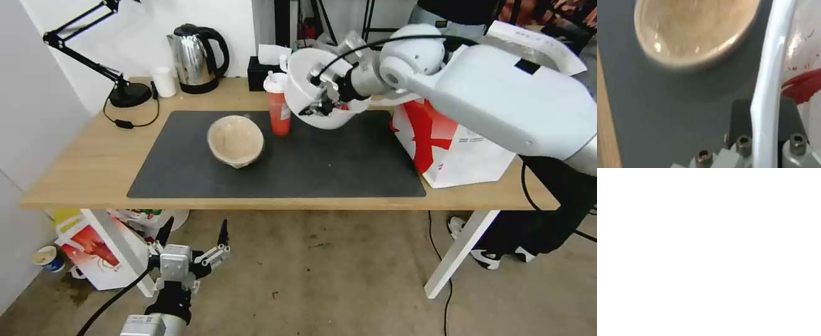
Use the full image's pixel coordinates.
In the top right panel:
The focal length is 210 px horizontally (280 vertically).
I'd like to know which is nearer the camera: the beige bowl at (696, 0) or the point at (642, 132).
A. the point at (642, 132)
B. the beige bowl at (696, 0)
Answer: A
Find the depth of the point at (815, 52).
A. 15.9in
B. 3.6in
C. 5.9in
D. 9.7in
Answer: C
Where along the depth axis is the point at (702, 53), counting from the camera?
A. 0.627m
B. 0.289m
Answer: B
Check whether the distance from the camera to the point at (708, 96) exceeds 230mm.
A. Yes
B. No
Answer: A
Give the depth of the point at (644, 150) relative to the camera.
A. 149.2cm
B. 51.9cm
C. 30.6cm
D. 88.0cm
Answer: C
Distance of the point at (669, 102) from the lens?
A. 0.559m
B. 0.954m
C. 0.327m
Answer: C
